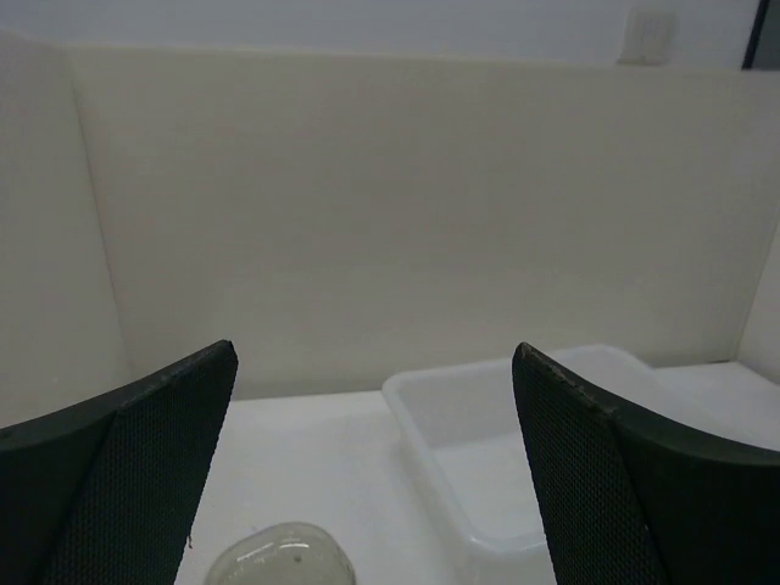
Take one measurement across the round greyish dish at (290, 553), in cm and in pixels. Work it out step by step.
Real size ≈ 13.5 cm
Edges: (222, 553), (344, 553)
Size in pixels = 344 - 222 = 122 px
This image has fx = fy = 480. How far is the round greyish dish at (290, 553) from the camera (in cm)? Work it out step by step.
Distance = focal length · real size / size in pixels = 480 · 13.5 / 122 = 53.1 cm
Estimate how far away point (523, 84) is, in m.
0.727
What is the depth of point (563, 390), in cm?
10.5
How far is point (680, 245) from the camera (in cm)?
89.0
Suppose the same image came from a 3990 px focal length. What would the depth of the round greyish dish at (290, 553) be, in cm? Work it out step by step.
Distance = focal length · real size / size in pixels = 3990 · 13.5 / 122 = 441.5 cm
